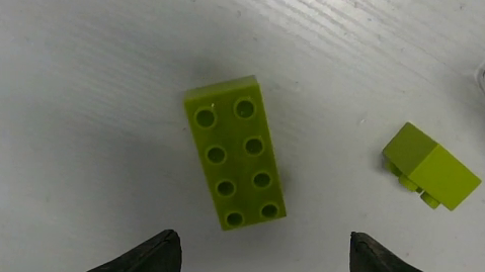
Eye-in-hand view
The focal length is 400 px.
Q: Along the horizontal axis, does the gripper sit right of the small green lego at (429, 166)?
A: No
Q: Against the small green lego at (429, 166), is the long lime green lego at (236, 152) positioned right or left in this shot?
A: left
